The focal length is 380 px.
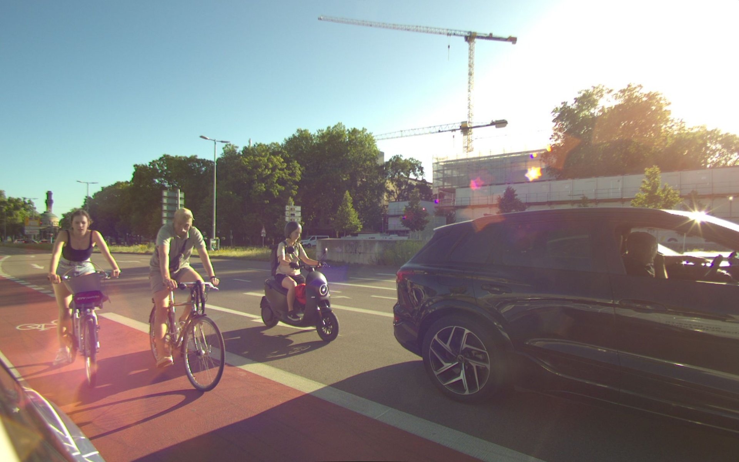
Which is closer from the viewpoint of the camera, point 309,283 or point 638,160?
point 309,283

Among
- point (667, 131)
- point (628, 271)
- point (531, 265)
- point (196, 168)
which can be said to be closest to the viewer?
point (628, 271)

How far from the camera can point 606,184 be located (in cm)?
4295

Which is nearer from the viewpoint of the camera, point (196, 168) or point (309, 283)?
point (309, 283)

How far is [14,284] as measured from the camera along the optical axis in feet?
41.5

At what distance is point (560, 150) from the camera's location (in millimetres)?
58930

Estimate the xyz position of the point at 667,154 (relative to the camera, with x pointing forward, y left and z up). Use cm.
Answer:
(4537, -3584, 860)

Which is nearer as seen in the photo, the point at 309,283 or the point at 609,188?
the point at 309,283

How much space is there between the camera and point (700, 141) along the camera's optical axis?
46.0 m

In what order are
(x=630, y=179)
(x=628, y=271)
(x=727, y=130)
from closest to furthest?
(x=628, y=271), (x=630, y=179), (x=727, y=130)

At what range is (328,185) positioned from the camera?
241 feet

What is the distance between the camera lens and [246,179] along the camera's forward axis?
60382 mm

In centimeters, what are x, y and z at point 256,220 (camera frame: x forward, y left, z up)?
(6116, 1704, 147)

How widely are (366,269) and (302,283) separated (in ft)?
33.4

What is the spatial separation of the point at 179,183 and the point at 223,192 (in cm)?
2282

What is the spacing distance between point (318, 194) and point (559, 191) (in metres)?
47.0

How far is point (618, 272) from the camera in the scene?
275 cm

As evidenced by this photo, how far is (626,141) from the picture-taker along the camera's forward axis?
47269 mm

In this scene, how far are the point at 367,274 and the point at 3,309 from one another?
9.78m

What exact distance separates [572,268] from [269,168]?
6272cm

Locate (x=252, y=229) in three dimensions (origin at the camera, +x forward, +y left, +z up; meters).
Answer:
(65.54, 18.99, 0.10)

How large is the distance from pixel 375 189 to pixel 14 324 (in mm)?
74162

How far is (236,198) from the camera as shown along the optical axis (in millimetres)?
64521
